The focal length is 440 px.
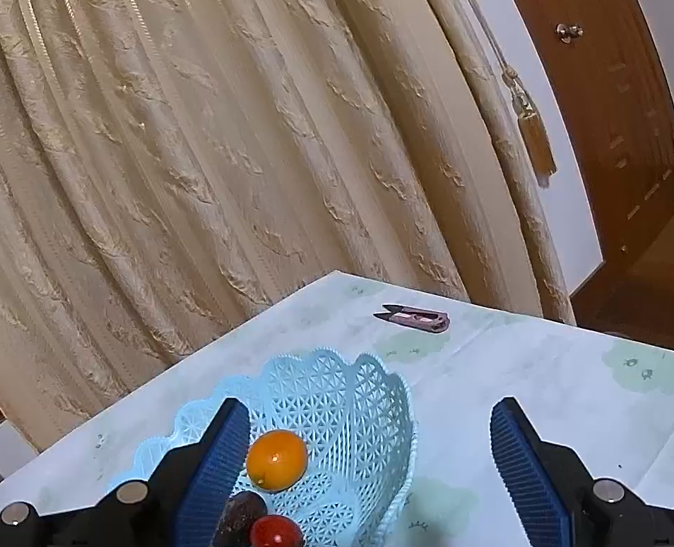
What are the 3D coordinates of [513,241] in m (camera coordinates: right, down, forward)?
(0.385, -0.075, 0.899)

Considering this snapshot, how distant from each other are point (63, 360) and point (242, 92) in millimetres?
575

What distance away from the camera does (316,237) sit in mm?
845

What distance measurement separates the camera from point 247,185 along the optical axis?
2.598 ft

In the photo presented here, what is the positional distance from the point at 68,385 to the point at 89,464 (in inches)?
12.54

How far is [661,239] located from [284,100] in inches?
65.94

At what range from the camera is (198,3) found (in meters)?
0.68

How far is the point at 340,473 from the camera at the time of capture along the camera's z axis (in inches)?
9.48

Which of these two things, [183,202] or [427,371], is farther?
[183,202]

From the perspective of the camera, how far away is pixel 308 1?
70.6cm

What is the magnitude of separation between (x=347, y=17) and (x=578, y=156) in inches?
34.91

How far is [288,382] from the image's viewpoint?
0.954 feet

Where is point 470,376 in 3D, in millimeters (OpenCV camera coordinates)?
(87, 68, 271)

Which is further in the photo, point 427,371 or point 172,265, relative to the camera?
point 172,265

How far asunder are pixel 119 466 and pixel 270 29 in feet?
2.39

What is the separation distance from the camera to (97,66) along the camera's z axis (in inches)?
24.40

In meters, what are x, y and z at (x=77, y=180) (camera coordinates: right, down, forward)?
(-0.396, -0.145, 0.567)

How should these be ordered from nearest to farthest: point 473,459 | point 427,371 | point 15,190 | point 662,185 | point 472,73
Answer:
1. point 473,459
2. point 427,371
3. point 15,190
4. point 472,73
5. point 662,185

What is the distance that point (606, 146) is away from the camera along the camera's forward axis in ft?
4.22

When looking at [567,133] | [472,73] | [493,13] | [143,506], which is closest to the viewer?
[143,506]

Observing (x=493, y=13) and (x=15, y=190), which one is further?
(x=493, y=13)

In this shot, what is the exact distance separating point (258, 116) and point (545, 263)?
2.324 ft

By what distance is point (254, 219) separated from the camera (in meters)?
0.81
